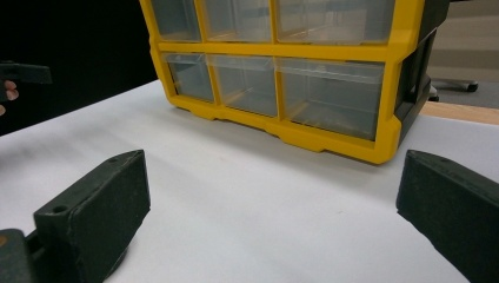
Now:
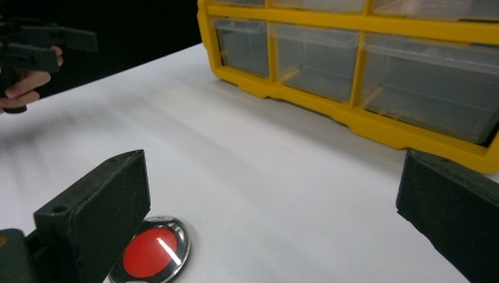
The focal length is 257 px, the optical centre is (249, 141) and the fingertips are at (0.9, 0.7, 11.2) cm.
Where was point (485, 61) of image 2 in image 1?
[356, 73]
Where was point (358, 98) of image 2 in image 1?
[283, 112]
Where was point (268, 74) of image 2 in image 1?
[213, 99]
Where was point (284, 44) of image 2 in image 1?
[223, 71]
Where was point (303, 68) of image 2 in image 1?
[246, 92]
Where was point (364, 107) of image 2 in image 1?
[290, 119]
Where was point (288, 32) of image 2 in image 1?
[223, 61]
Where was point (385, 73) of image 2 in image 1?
[309, 91]
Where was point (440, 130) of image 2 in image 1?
[346, 132]
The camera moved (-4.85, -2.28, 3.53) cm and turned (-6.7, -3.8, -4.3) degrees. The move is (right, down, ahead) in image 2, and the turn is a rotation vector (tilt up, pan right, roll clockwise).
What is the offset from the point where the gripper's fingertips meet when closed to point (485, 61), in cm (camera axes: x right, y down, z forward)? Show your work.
Match in image 1: (356, 73)
Lens distortion: small
Corrected for the turn = (356, 73) rotated by (6.7, 3.8, 4.3) degrees = (388, 47)
Parallax in x = 388 − 485 = -97 px
Pixels from centre = 388 − 249 = 139 px
Depth = (focal length × move right − pixels from centre × move ahead) ÷ parallax = (257 × (-4.85) − 139 × 3.53) ÷ (-97) = (-1246.45 − 490.67) ÷ (-97) = -1737.12 ÷ (-97) = 17.9 cm
Right of the camera ≈ 16.6 cm
Down from the camera ≈ -5.6 cm
Offset = (right, down, depth) − fingertips = (16.6, -5.6, 17.9) − (0.9, 0.7, 11.2) = (15.7, -6.3, 6.7) cm
Would the fingertips close on that exact spot? no
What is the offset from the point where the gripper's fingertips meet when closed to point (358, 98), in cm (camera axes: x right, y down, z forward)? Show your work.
Match in image 1: (283, 112)
Lens distortion: small
Corrected for the turn = (283, 112) rotated by (6.7, 3.8, 4.3) degrees = (305, 84)
Parallax in x = 305 − 358 = -53 px
Pixels from centre = 305 − 249 = 56 px
Depth = (focal length × move right − pixels from centre × move ahead) ÷ parallax = (257 × (-4.85) − 56 × 3.53) ÷ (-53) = (-1246.45 − 197.68) ÷ (-53) = -1444.13 ÷ (-53) = 27.2 cm
Right of the camera = (x − centre x) × depth ÷ focal length = (358 − 249) × 27.2 ÷ 257 = 11.5 cm
Down from the camera = (y − centre y) × depth ÷ focal length = (98 − 141) × 27.2 ÷ 257 = -4.6 cm
Offset = (right, down, depth) − fingertips = (11.5, -4.6, 27.2) − (0.9, 0.7, 11.2) = (10.6, -5.3, 16.0) cm
Would the fingertips close on that exact spot? no
